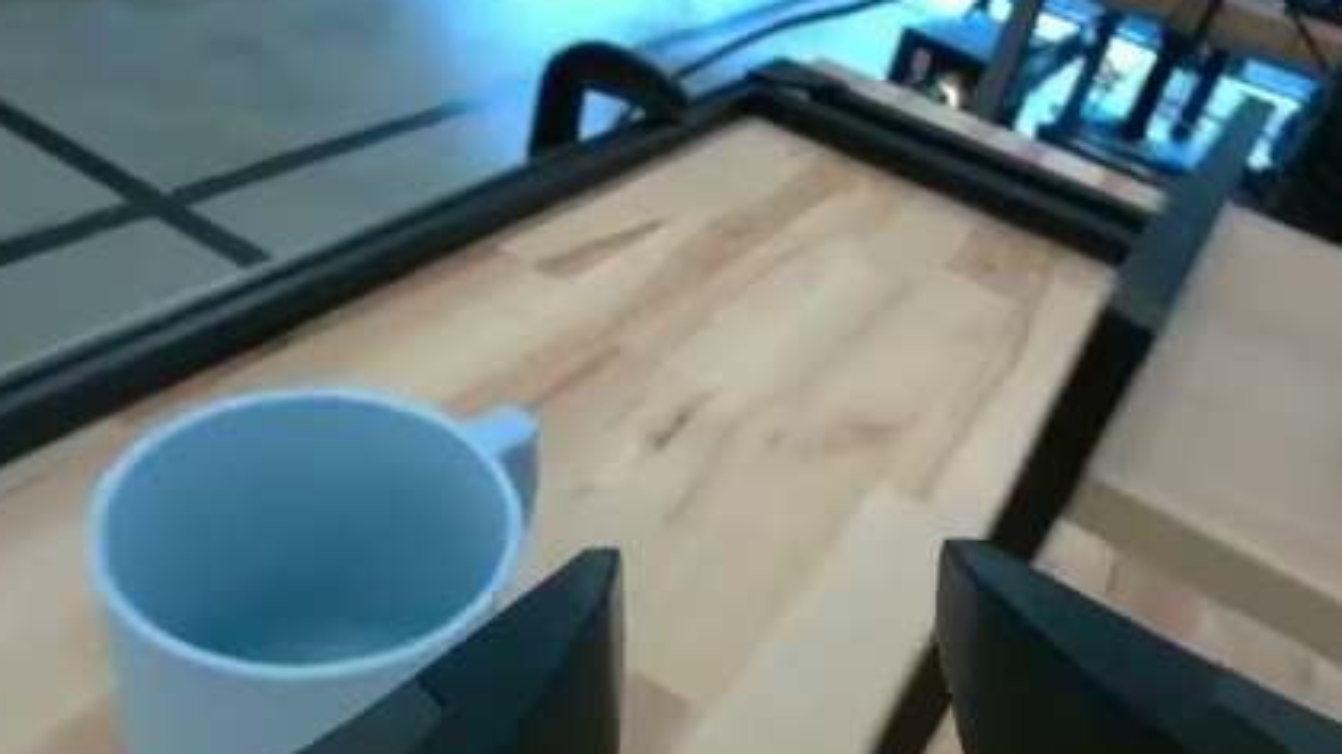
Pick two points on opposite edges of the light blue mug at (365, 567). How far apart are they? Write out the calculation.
Real size ≈ 8.0 cm
Opposite edges: (106, 614), (521, 539)
Size in pixels = sqrt((521 - 106)^2 + (614 - 539)^2) = 422 px
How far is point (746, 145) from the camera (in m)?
0.69
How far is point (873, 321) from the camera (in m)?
0.53
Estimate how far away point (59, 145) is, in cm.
208.5
